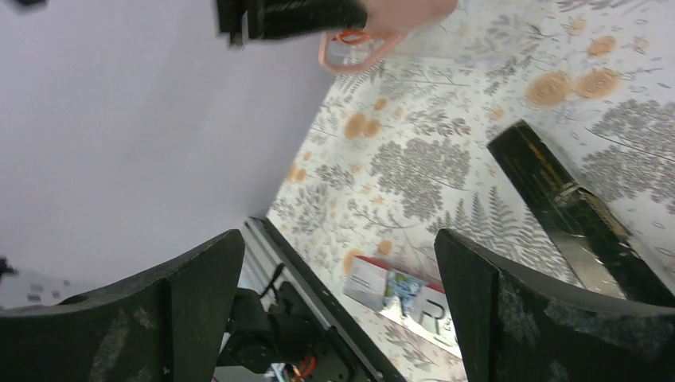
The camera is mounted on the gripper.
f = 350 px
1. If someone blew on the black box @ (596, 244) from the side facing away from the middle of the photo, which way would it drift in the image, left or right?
Left
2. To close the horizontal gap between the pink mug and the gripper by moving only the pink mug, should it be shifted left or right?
Left
